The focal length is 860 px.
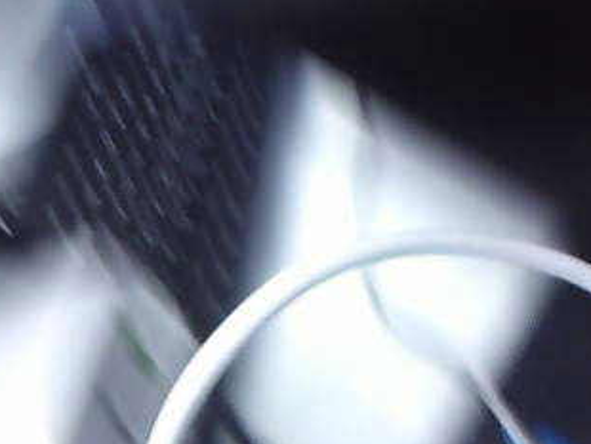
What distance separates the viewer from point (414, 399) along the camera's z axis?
42.1cm

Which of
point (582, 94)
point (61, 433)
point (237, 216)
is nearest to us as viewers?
point (61, 433)

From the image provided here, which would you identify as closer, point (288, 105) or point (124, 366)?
point (124, 366)

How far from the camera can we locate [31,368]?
0.580 ft

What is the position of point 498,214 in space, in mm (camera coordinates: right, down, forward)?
(109, -5, 477)

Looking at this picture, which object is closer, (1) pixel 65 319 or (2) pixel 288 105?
(1) pixel 65 319

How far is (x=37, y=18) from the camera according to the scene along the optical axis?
51.2 cm

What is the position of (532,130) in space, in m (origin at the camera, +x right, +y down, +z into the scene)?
(0.072, -0.028, 0.270)

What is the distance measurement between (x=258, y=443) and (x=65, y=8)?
290 millimetres

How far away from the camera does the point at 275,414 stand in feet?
1.393

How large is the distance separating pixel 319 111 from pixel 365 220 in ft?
0.291

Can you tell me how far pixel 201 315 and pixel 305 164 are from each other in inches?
5.11

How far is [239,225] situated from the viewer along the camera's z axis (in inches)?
17.78

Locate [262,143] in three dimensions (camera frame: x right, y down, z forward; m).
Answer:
(-0.019, -0.044, 0.481)

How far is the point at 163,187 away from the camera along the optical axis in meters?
0.476

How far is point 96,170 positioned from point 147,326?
0.320 meters

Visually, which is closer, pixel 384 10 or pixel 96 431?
pixel 96 431

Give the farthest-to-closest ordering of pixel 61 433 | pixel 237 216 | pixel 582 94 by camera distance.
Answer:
pixel 237 216 > pixel 582 94 > pixel 61 433

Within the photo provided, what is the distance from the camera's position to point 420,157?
50.5 cm

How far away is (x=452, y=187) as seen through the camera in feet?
1.611

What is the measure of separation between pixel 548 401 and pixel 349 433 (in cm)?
8.9

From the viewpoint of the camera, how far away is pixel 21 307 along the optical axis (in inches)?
7.41

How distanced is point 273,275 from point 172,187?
2.92 inches
